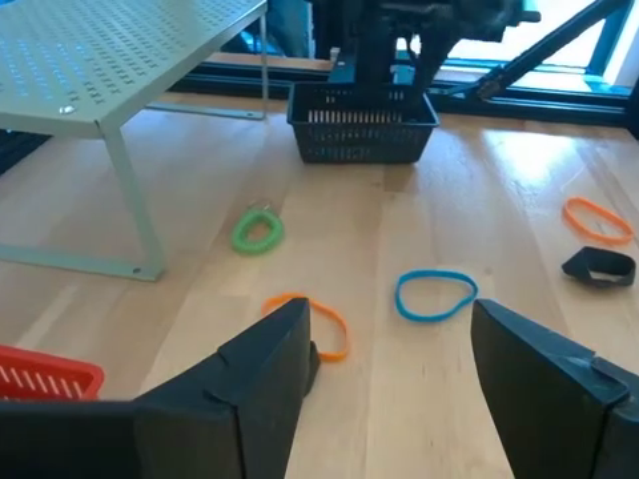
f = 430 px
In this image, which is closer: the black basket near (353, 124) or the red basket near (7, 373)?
the red basket
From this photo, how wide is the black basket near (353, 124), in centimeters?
15.3 centimeters
